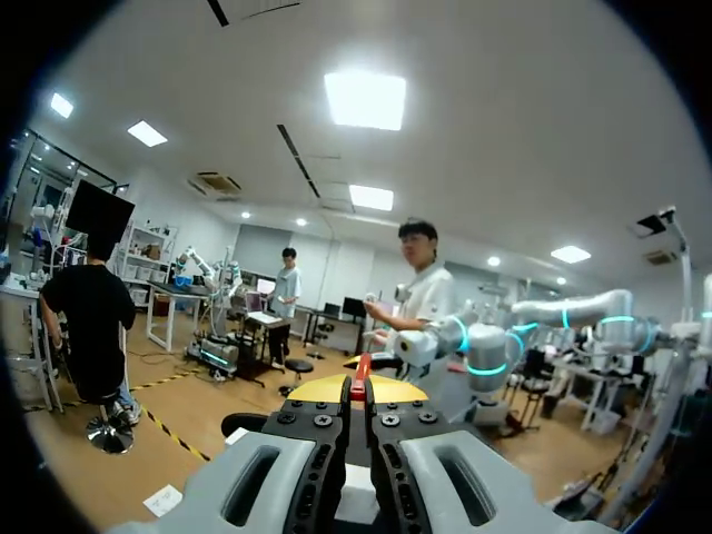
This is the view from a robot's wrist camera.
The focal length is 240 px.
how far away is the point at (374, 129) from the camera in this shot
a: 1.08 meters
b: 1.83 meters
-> b: 1.83 meters
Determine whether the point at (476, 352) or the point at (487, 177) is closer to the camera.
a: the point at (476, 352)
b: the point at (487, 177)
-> a: the point at (476, 352)
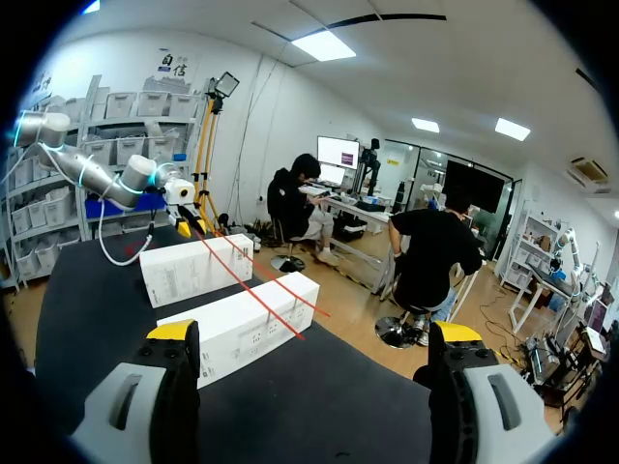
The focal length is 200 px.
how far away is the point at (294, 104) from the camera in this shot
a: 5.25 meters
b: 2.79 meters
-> b: 2.79 meters
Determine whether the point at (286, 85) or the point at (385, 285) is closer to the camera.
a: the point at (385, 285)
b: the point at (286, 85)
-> a: the point at (385, 285)
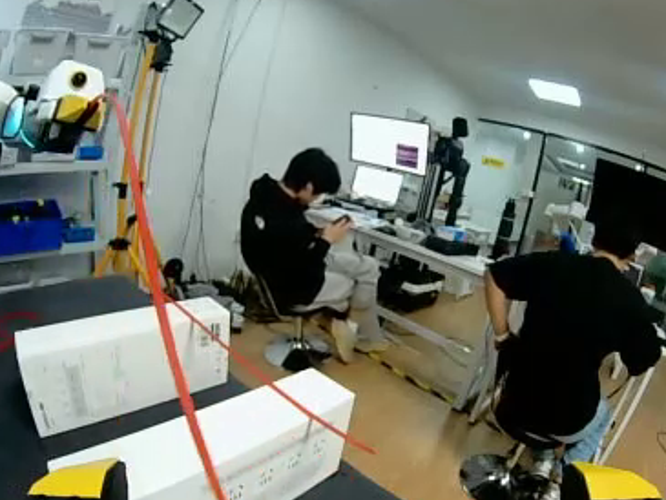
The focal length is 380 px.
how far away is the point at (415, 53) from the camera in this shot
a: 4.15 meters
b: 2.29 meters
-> a: 4.15 meters
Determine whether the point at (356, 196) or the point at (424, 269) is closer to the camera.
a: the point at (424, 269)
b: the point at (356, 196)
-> b: the point at (356, 196)
